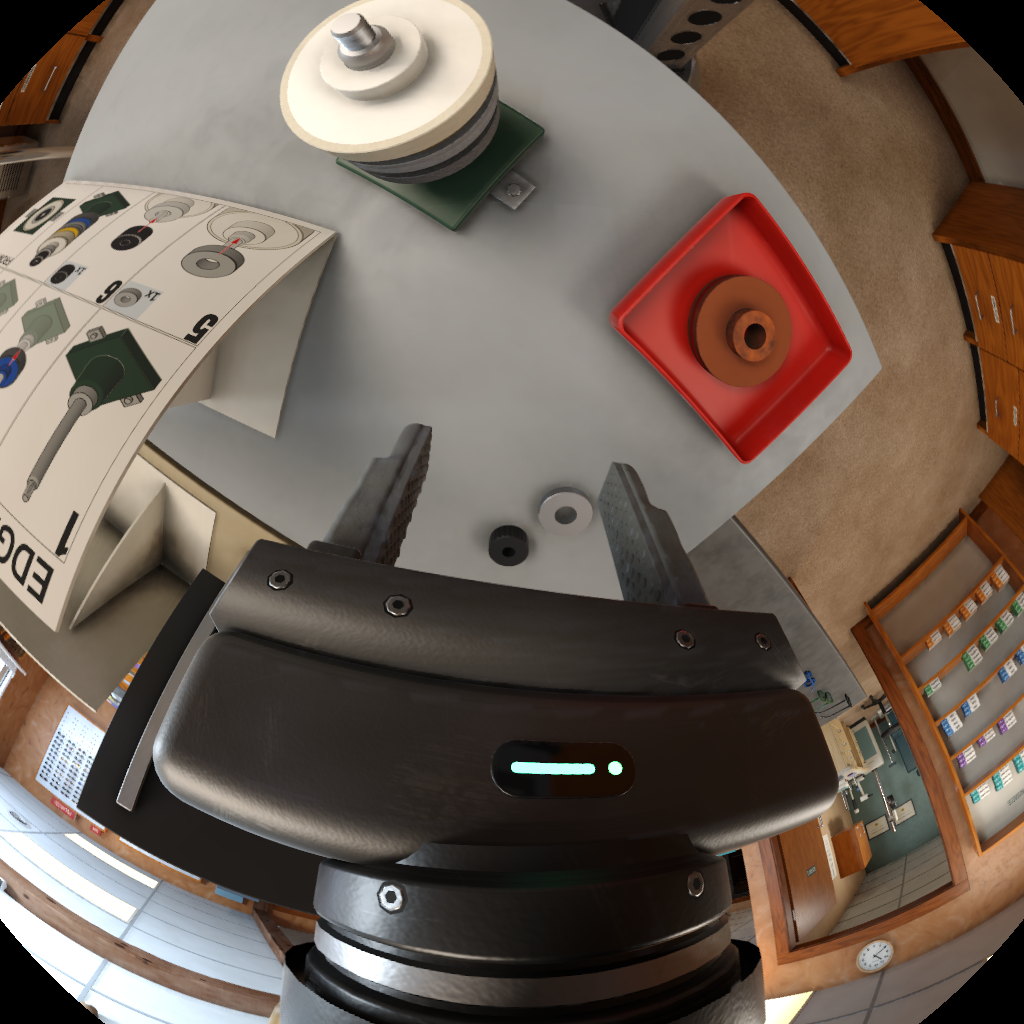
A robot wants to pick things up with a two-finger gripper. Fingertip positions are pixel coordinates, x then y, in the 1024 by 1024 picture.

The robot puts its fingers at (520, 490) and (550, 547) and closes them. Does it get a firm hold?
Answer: No

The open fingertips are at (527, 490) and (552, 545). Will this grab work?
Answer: No

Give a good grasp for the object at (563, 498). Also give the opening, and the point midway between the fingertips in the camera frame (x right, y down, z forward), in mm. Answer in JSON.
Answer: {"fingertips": [[527, 516], [602, 502]], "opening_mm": 71, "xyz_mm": [49, -2, 362]}

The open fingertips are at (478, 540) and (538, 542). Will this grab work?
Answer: Yes

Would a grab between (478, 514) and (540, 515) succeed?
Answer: No

